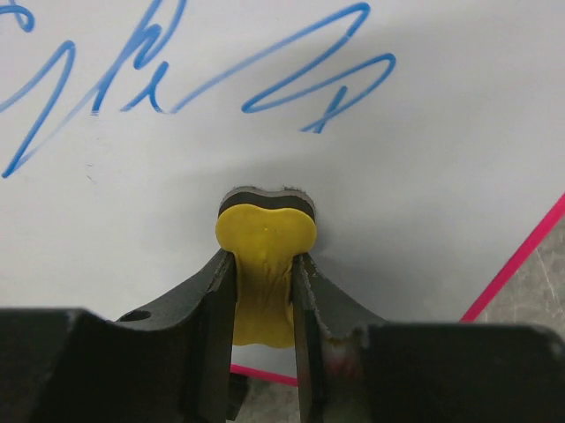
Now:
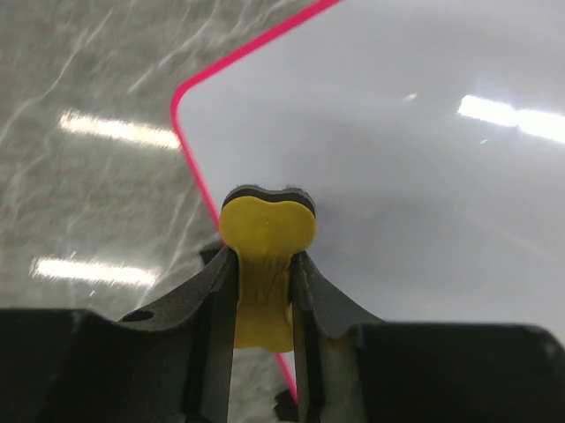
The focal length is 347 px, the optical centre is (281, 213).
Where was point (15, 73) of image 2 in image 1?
out of view
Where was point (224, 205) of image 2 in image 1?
moved
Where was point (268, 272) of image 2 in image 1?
moved
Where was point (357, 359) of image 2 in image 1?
on the gripper
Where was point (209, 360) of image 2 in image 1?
on the gripper
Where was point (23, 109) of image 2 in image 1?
out of view
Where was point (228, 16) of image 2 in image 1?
out of view
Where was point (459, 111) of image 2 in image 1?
out of view
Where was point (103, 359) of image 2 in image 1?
on the gripper
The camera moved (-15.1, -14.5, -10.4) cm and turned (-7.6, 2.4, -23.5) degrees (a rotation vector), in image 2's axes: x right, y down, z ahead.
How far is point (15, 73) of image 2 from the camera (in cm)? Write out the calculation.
Match in image 1: out of view, so can't triangulate
Depth ≈ 23.9 cm
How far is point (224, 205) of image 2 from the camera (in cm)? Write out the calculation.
Match in image 1: it moved, so can't triangulate
Depth ≈ 13.2 cm
